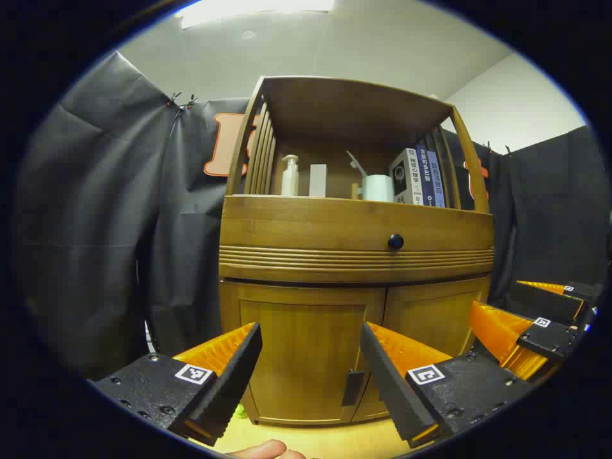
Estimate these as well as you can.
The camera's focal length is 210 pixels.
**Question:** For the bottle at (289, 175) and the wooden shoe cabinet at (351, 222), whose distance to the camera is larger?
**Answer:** bottle

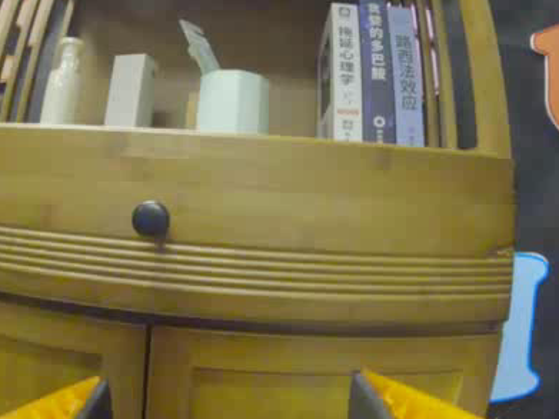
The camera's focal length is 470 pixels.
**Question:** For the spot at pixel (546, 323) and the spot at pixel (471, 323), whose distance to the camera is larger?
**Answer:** spot at pixel (546, 323)

